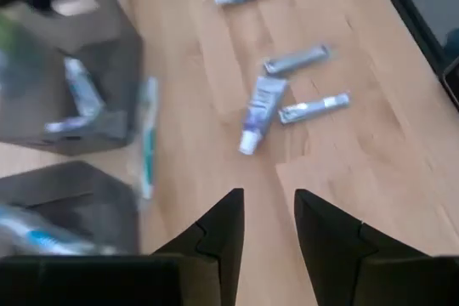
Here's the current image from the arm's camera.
Q: How much distance separates the camera from the small tube at (300, 111)?
A) 30.2 cm
B) 53.3 cm
C) 94.1 cm
A: A
Q: How much left-right adjustment before the fingers are lined up with the small tube at (300, 111)?
A) 4.9 cm to the left
B) 4.9 cm to the right
A: B
